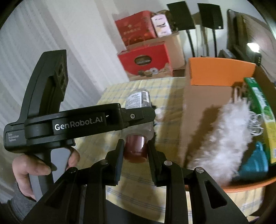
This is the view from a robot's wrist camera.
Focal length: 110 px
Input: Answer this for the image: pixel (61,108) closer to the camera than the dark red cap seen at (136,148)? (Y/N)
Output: N
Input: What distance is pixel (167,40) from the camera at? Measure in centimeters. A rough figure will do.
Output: Looks like 54 cm.
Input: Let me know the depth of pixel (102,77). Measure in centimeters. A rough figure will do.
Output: Maybe 48 cm.
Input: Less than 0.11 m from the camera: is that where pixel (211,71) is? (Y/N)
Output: N
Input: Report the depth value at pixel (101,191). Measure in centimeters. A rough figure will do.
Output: It's 5 cm away.
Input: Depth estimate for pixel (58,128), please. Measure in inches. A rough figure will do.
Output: That's 2 in.
